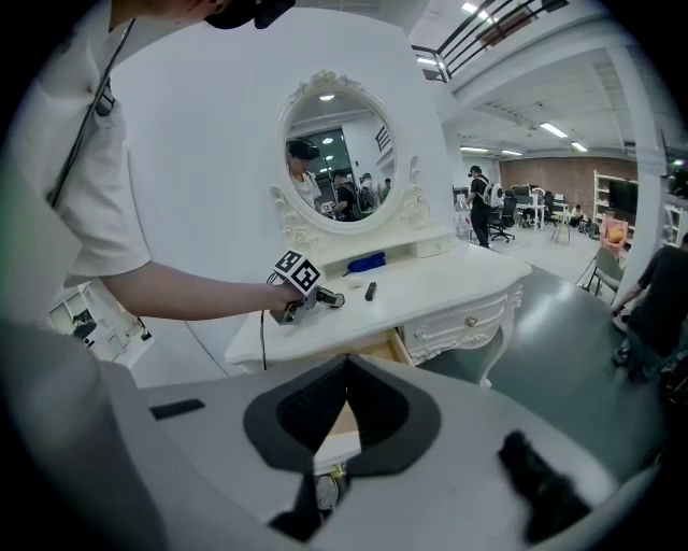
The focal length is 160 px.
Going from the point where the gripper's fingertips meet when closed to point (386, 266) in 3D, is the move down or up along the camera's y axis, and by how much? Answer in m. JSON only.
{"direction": "up", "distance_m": 0.090}

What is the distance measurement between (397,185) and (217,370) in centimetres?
164.1

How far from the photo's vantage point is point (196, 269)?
0.675 metres

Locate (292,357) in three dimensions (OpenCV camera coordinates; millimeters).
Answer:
(-126, 191, 343)

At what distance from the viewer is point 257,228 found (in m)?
0.652

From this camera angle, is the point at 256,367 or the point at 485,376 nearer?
the point at 256,367

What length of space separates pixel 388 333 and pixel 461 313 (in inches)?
8.47

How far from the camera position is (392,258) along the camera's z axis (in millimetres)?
696

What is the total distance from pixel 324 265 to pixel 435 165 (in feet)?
2.256

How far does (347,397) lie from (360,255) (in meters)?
0.628

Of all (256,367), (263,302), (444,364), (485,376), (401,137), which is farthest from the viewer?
(444,364)

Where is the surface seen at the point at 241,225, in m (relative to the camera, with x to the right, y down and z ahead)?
(-0.477, -0.225, 0.637)

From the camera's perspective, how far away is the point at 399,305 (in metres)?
0.401

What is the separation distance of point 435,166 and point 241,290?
87.8 cm

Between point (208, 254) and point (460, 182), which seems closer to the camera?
point (208, 254)

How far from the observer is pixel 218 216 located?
606 mm

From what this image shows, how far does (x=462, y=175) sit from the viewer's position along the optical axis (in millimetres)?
3458

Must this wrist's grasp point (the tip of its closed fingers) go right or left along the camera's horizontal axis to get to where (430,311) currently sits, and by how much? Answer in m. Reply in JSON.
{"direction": "right", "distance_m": 0.207}

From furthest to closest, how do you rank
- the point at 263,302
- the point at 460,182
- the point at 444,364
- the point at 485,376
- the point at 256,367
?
the point at 460,182 > the point at 444,364 > the point at 485,376 > the point at 256,367 > the point at 263,302

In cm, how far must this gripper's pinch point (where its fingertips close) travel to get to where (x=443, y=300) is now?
35.8

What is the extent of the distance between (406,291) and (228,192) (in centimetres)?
81.6

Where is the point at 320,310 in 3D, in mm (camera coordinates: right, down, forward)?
(-78, 103, 468)

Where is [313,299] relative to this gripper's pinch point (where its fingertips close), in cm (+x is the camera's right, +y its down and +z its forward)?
(-7.1, 0.2, 25.6)

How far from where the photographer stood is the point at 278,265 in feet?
1.098

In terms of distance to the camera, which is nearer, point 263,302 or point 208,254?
point 263,302

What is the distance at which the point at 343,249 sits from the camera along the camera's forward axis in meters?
0.665

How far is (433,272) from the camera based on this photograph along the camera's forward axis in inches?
19.89
